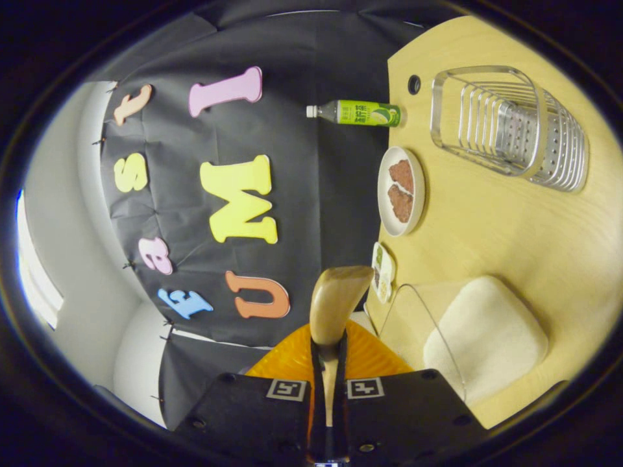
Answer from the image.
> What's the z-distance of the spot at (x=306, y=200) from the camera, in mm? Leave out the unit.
665
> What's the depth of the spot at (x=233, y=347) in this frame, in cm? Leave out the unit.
95.4
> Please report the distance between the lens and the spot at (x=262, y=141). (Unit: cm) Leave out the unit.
57.5
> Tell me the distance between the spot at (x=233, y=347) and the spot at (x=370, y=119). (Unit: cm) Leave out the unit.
130.2
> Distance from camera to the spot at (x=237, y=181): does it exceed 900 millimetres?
No
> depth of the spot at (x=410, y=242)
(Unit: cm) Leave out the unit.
46.5
